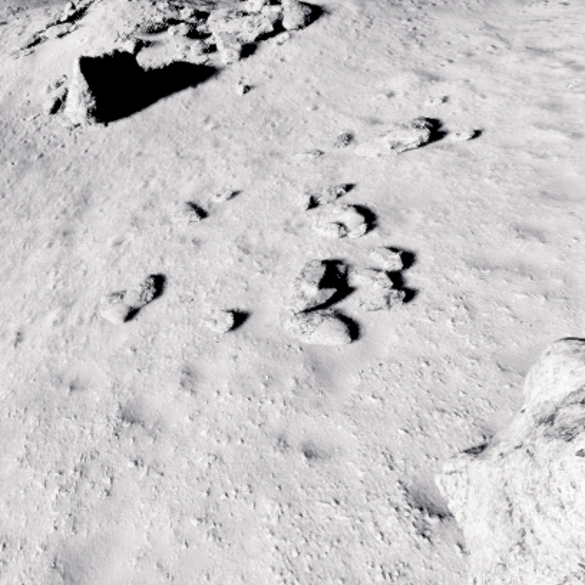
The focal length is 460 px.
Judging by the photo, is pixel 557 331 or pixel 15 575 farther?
pixel 557 331

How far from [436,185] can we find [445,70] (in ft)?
22.8

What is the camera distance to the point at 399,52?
17.1 metres

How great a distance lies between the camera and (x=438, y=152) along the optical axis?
438 inches

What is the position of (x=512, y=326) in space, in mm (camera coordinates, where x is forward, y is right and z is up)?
(6773, 2954, -475)

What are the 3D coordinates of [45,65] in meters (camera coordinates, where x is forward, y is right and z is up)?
(21.18, -12.06, 11.05)

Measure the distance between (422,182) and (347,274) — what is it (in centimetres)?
328

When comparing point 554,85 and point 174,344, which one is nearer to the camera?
point 174,344

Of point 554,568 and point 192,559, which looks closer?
point 554,568

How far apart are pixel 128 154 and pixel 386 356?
39.0ft

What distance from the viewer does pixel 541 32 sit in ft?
53.8

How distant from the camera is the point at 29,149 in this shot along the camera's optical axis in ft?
53.3

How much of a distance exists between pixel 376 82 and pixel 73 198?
10.2 m

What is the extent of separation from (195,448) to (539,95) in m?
11.8

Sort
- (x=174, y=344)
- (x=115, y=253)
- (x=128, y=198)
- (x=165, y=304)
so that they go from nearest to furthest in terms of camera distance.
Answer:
(x=174, y=344) → (x=165, y=304) → (x=115, y=253) → (x=128, y=198)

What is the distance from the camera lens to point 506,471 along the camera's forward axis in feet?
14.5

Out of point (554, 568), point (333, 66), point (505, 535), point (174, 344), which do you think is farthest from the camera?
point (333, 66)

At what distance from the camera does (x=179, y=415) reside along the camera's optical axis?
653 centimetres

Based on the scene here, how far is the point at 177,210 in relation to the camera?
11108mm

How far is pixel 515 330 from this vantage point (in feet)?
22.0

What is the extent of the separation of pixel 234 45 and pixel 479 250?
15.2m

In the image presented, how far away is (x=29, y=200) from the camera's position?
13.5m

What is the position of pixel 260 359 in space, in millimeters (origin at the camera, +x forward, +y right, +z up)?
(7099, -536, -1042)
